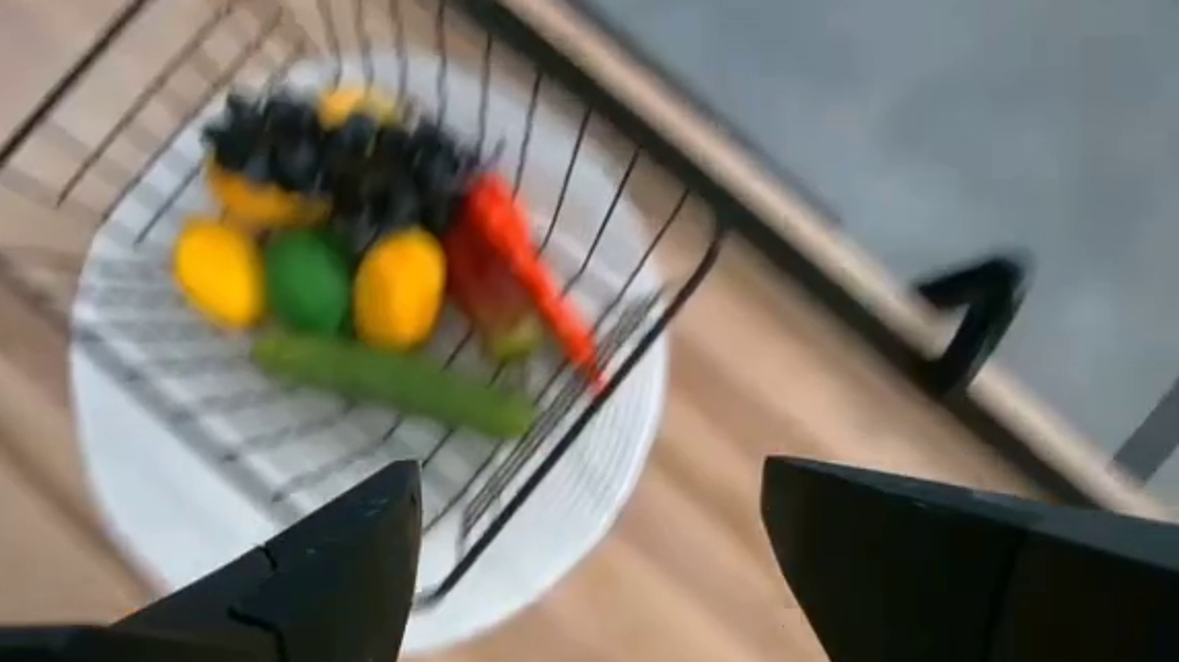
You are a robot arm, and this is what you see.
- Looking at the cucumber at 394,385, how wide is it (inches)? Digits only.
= 1.3
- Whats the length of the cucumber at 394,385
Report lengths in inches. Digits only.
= 6.5
